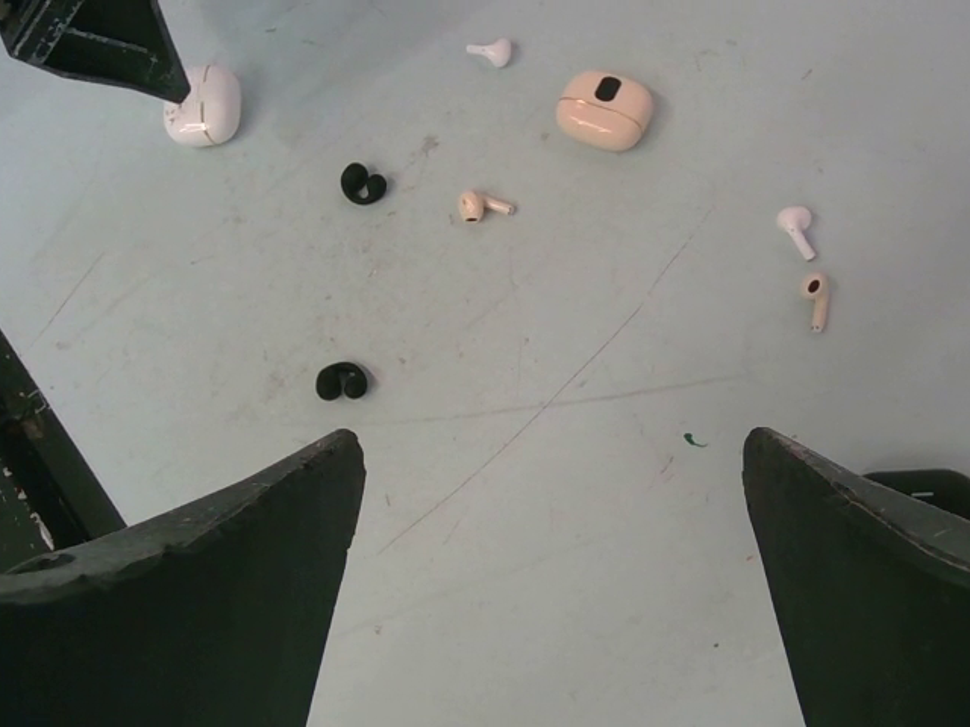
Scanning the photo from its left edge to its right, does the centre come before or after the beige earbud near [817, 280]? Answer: before
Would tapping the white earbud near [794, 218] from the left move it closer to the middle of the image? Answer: no
